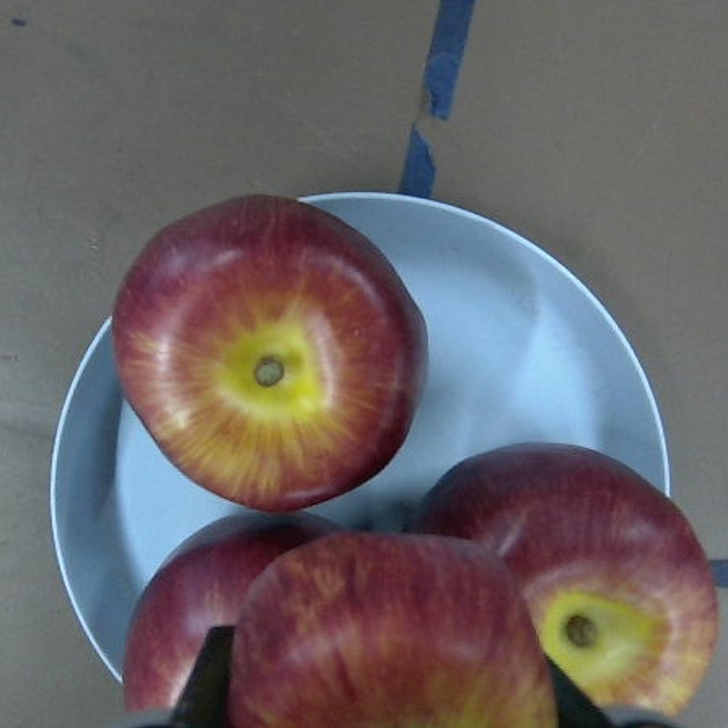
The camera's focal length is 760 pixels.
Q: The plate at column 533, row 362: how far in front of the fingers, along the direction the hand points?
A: Roughly 75 millimetres.
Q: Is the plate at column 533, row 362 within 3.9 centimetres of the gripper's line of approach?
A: No.
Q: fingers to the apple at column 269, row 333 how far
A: Close to 74 millimetres.
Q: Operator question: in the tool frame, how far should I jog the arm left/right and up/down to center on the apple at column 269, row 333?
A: It's 21 millimetres to the left and 70 millimetres up.
